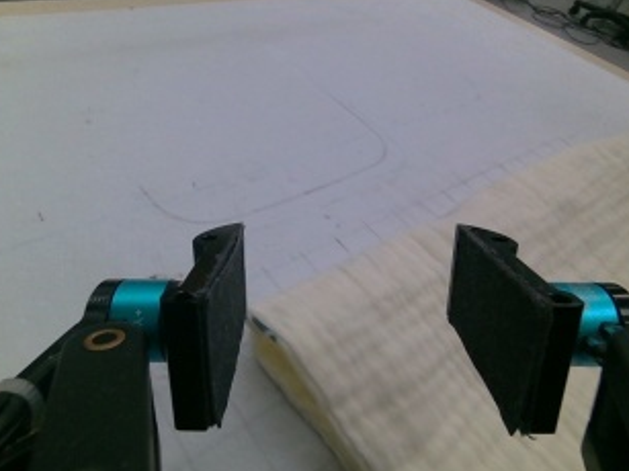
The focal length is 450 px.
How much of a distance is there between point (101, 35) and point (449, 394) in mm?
303

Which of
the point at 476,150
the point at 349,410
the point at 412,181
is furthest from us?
the point at 476,150

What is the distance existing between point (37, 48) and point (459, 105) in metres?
0.28

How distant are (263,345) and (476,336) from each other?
0.08 m

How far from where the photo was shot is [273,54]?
0.33 metres

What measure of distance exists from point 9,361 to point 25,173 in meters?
0.10

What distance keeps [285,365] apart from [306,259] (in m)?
0.06

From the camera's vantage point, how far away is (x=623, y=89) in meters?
0.42

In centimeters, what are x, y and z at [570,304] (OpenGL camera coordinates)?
(4.1, -1.1, -7.1)

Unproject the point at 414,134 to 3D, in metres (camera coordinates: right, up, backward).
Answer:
(0.064, 0.065, -0.286)

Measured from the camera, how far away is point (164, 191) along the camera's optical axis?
205 millimetres

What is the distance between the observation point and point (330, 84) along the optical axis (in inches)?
12.22

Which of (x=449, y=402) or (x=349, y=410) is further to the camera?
(x=449, y=402)

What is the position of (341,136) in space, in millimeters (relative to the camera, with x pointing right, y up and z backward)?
(16, 60, -267)

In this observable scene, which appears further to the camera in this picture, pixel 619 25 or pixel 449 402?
pixel 619 25

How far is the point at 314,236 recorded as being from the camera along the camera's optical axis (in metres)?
0.20

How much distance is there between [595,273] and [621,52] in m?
3.23

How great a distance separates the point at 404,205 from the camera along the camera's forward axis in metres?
0.23

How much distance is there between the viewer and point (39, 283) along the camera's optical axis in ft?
0.52

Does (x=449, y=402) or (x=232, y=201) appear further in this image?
(x=232, y=201)

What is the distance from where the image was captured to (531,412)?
0.07 meters

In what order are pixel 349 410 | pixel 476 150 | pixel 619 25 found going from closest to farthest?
pixel 349 410
pixel 476 150
pixel 619 25

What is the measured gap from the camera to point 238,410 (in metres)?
0.14
